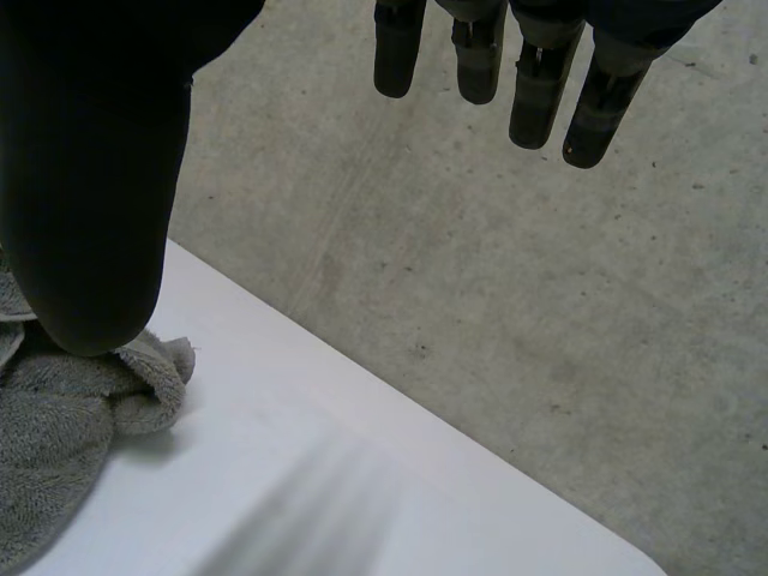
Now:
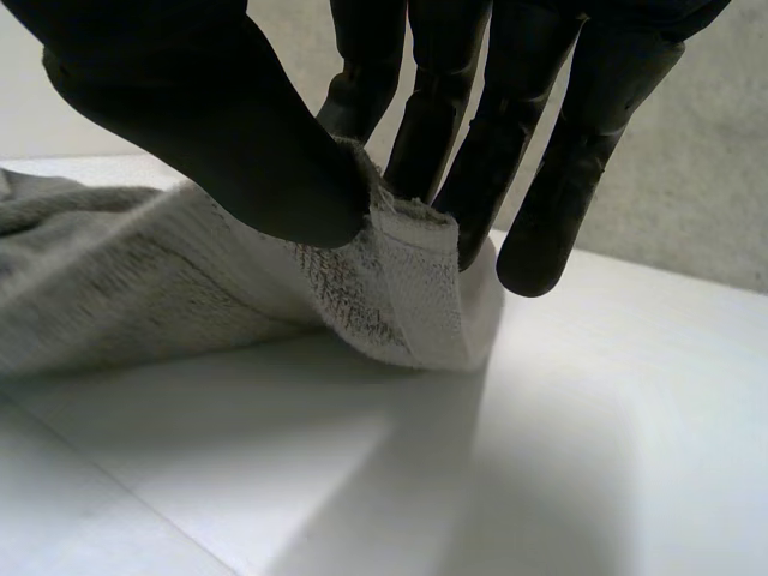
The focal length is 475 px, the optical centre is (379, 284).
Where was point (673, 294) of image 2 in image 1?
[452, 459]
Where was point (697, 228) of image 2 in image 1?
[485, 405]
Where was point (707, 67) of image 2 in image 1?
[519, 297]
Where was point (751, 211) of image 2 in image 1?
[520, 405]
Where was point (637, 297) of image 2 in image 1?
[426, 459]
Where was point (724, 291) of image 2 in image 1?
[487, 460]
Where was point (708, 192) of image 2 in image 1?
[498, 382]
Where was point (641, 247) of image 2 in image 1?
[444, 405]
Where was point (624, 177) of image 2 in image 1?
[447, 350]
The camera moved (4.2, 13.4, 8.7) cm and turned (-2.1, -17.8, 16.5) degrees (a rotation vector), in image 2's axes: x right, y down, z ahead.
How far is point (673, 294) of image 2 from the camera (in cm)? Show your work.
In image 1: (452, 459)
Lens distortion: small
Without the rotation = (452, 459) rotated by (2.1, 17.8, -16.5) degrees = (664, 406)
Disparity in y = 406 - 294 = 112 px
Pixels from centre = 406 - 284 = 122 px
Depth = (focal length * move down - pixels from centre * move ahead) / disparity = (475 * 13.4 - 122 * 8.7) / 112 = (6365 - 1061.4) / 112 = 5303.6 / 112 = 47.4 cm
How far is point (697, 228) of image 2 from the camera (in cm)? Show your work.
In image 1: (485, 405)
Lens distortion: small
Without the rotation = (485, 405) rotated by (2.1, 17.8, -16.5) degrees = (687, 340)
Disparity in y = 340 - 228 = 112 px
Pixels from centre = 340 - 284 = 56 px
Depth = (focal length * move down - pixels from centre * move ahead) / disparity = (475 * 13.4 - 56 * 8.7) / 112 = (6365 - 487.2) / 112 = 5877.8 / 112 = 52.5 cm
